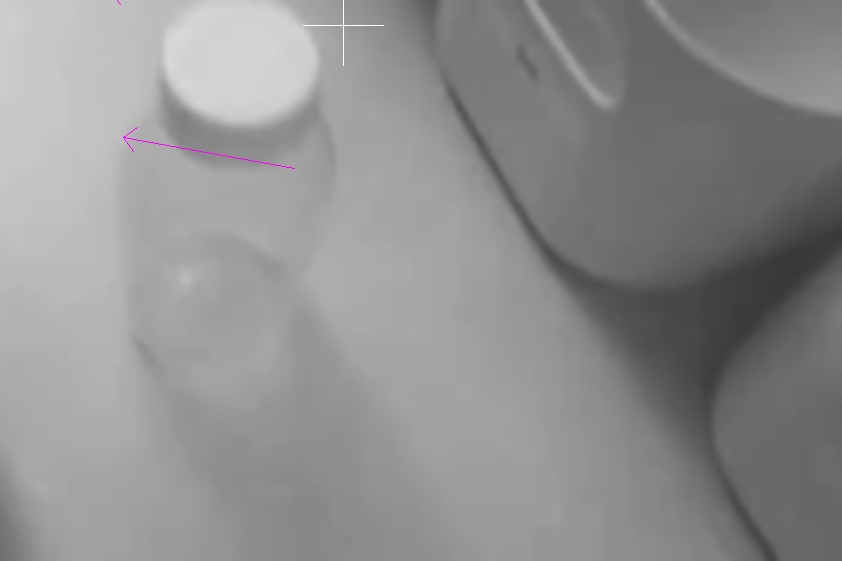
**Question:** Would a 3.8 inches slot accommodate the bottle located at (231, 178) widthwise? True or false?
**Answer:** True

